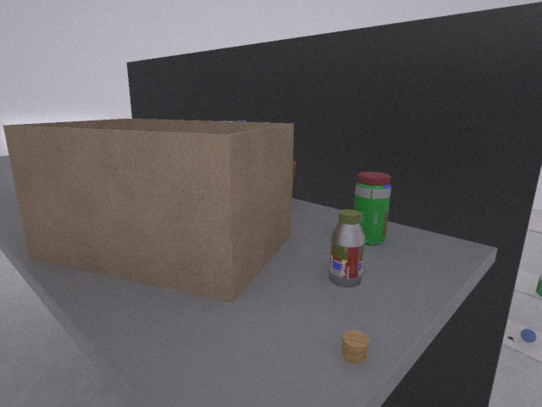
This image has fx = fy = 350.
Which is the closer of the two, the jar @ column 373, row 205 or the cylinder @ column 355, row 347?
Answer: cylinder
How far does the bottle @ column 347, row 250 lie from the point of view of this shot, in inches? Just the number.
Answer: 19.6
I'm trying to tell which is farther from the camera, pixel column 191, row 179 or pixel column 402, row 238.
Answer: pixel column 402, row 238
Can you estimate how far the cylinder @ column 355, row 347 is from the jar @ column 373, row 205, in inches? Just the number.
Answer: 13.0
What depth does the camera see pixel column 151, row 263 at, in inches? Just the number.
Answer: 19.8
